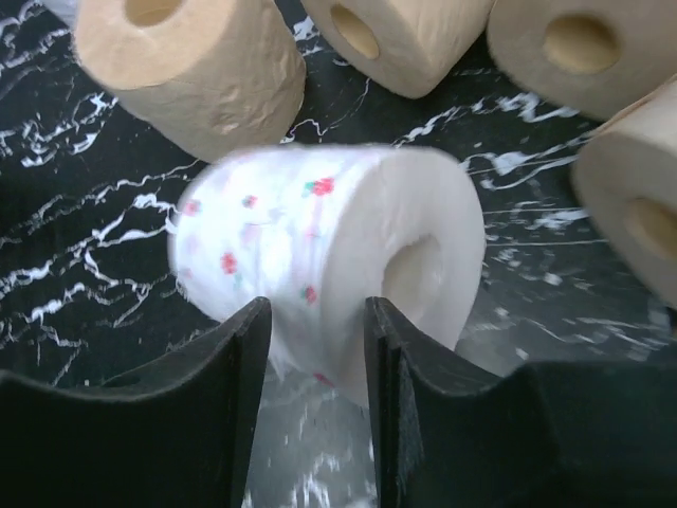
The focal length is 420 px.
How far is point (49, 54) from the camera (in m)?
0.388
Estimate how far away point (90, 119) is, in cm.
35.9
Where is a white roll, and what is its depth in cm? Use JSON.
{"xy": [323, 228], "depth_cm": 13.5}
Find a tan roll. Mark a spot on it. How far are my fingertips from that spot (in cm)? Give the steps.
Where the fingertips would meet: at (316, 304), depth: about 14.9 cm
Tan roll: at (209, 71), depth: about 22.0 cm
Forward = object depth - fingertip depth = 22.0 - 14.9 = 7.1 cm
Right of the fingertips: about -6.1 cm
Down from the fingertips: about -11.6 cm
Total distance = sqrt(forward^2 + right^2 + down^2) = sqrt(7.1^2 + (-6.1)^2 + (-11.6)^2) = 14.9 cm
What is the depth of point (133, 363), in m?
0.301
